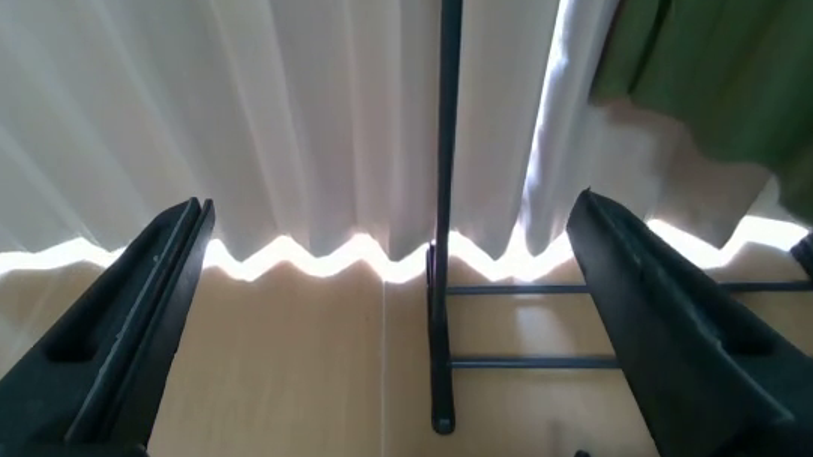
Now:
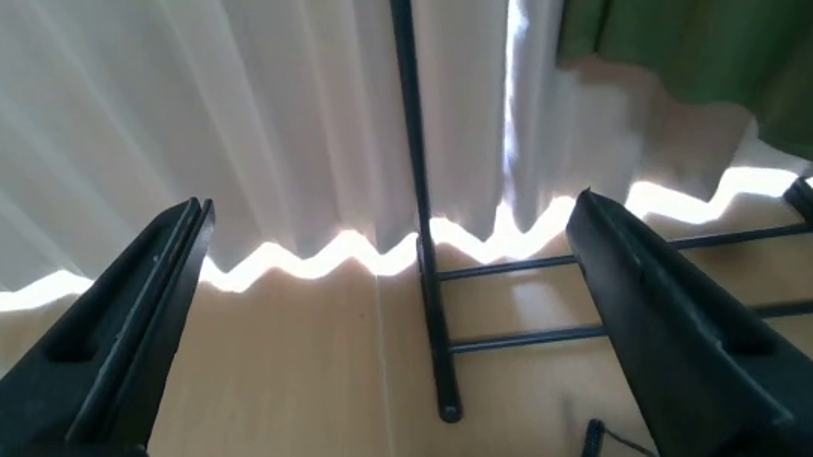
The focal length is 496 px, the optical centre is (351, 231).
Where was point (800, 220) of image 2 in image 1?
[804, 277]
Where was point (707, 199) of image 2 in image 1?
[718, 246]
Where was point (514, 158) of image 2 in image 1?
[535, 185]
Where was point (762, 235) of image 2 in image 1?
[767, 288]
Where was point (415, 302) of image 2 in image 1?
[420, 313]
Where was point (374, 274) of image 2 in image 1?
[383, 279]
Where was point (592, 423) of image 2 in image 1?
[579, 454]
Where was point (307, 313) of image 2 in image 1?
[314, 310]
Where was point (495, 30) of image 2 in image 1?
[536, 63]
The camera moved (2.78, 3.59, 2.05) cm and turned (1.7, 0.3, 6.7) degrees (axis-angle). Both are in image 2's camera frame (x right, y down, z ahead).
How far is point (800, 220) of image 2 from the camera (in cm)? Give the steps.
In image 1: (804, 277)
Lens distortion: too large to triangulate
Estimated depth ~ 91.5 cm
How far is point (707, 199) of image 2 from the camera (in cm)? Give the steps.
In image 1: (718, 246)
Lens distortion: small
With the camera's turn undone = (718, 246) rotated by (-1.7, -0.3, -6.7) degrees = (714, 218)
Parallax in y = 218 - 199 = 19 px
Pixels from centre = 218 - 231 = -13 px
Depth = (focal length * move down - pixels from centre * move ahead) / parallax = (496 * 3.59 - (-13) * 2.05) / 19 = (1780.64 - (-26.65)) / 19 = 1807.29 / 19 = 95.1 cm
